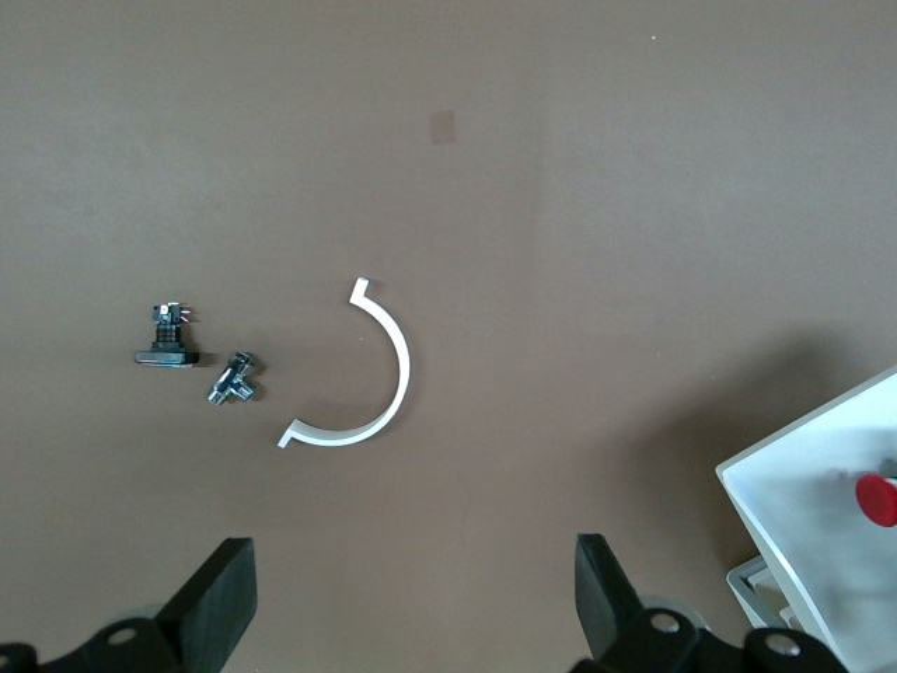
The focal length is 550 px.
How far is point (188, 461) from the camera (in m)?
0.591
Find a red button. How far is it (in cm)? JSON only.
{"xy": [876, 494], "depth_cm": 41.1}
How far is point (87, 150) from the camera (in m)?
0.540
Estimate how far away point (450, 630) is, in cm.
61.9
